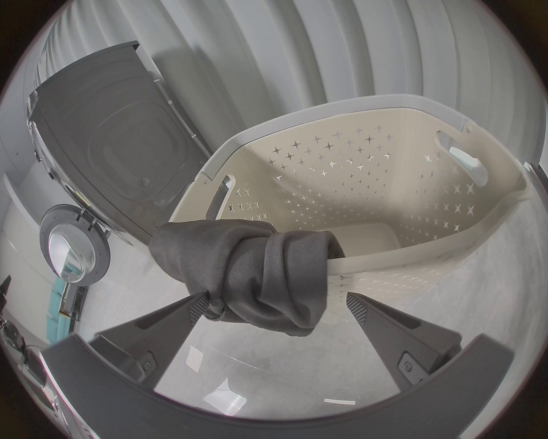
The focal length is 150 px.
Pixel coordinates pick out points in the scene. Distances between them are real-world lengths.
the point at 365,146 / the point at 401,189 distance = 13.6cm.
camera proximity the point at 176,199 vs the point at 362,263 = The point at 362,263.
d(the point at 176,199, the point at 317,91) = 60.5cm.
